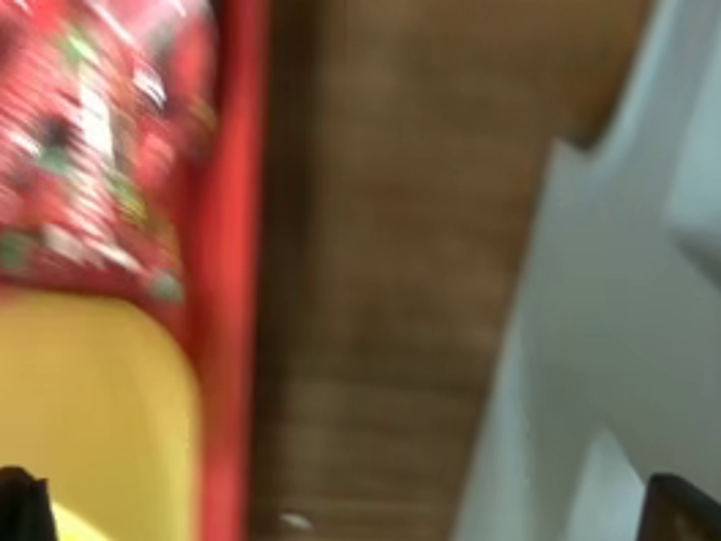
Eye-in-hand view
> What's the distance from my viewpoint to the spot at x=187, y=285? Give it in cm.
19.0 cm from the camera.
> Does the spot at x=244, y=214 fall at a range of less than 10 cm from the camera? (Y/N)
N.
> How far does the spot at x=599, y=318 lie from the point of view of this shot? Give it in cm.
Close to 16.2 cm.
